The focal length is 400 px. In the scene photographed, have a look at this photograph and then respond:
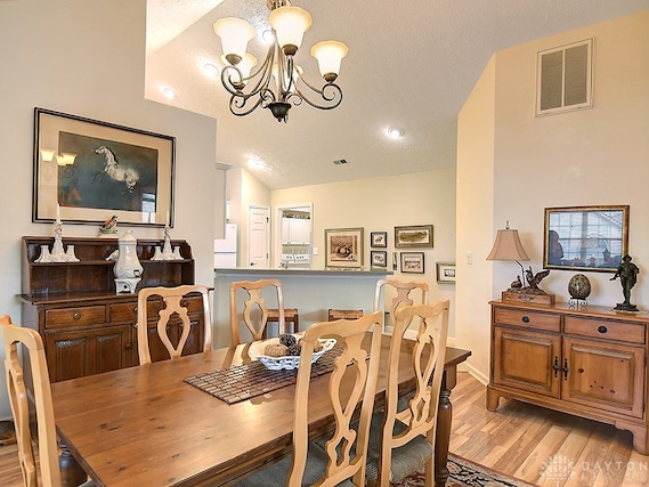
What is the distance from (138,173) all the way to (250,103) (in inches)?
96.9

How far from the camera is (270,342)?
7.20 feet

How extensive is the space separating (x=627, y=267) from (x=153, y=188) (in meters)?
3.75

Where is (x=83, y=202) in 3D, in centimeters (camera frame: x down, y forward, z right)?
(-32, 310, -189)

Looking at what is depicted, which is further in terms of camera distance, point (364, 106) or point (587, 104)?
point (364, 106)

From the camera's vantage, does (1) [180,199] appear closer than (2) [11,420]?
No

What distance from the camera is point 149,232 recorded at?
3.50m

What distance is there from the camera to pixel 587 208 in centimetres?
332

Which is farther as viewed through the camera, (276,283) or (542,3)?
(542,3)

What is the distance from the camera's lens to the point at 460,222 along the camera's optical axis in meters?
4.65

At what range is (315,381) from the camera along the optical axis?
5.59 ft

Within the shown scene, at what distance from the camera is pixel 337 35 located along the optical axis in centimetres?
398

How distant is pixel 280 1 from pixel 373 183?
4.61 meters

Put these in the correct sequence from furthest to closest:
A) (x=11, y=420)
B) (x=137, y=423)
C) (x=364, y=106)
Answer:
(x=364, y=106)
(x=11, y=420)
(x=137, y=423)

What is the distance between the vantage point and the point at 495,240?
12.3ft

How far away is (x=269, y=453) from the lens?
3.94 feet

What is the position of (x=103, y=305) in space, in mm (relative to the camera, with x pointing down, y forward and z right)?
(436, 2800, -1568)

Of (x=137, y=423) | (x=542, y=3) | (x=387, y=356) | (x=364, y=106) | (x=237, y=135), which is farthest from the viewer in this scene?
(x=237, y=135)

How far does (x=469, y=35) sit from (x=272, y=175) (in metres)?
4.48

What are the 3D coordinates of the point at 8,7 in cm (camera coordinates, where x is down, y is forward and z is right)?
(-164, 272, -220)

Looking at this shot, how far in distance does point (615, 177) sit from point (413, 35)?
2076 millimetres

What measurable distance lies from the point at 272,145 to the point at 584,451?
529cm

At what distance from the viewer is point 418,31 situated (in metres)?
3.71
